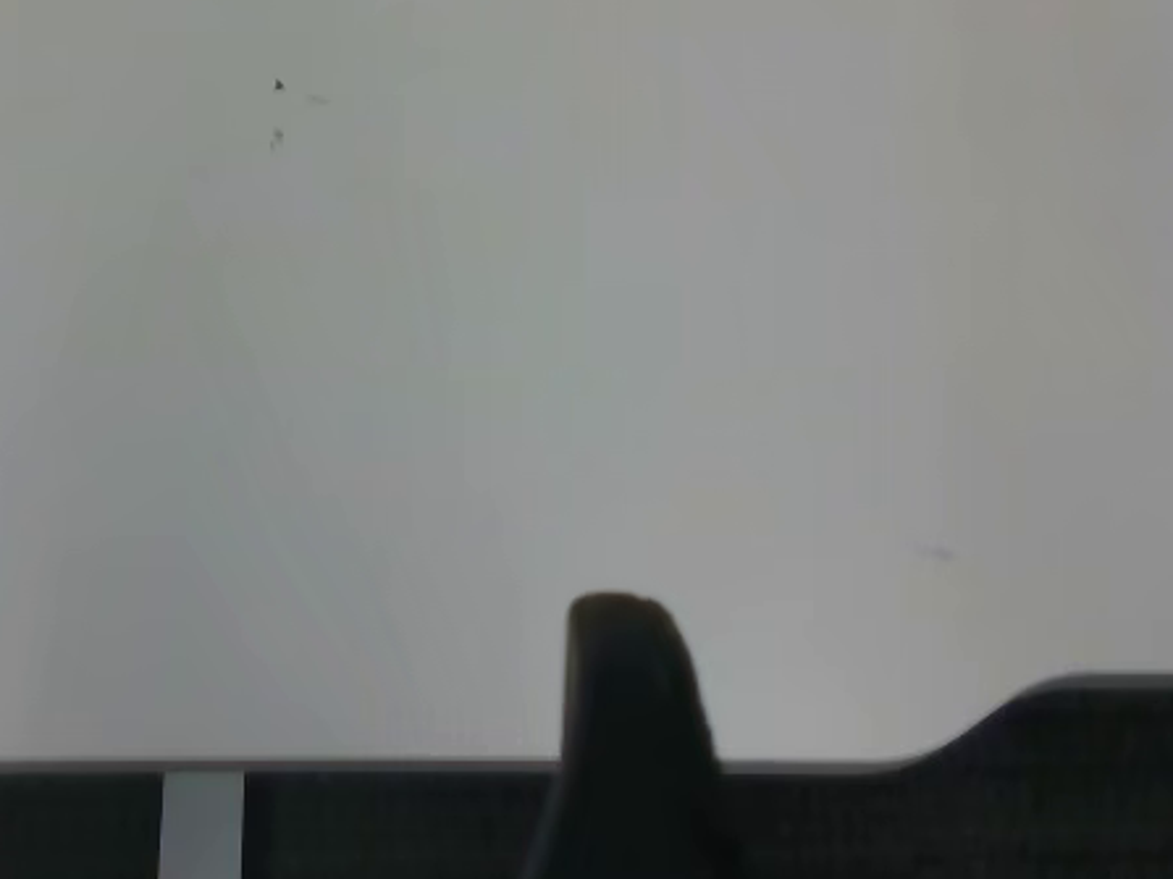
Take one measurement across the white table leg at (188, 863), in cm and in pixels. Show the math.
Real size: about 6.2 cm
Endpoints: (158, 862), (239, 865)
Apparent size = sqrt((239 - 158)^2 + (865 - 862)^2) = 81 px
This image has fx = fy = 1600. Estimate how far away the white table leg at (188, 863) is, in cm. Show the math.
Distance from the camera = focal length * real size / apparent size = 1600 * 6.2 / 81 = 122.5 cm
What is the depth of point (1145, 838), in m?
1.23
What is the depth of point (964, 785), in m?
1.24
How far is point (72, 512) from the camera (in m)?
0.53
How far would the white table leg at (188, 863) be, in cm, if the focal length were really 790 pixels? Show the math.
Distance from the camera = focal length * real size / apparent size = 790 * 6.2 / 81 = 60.5 cm
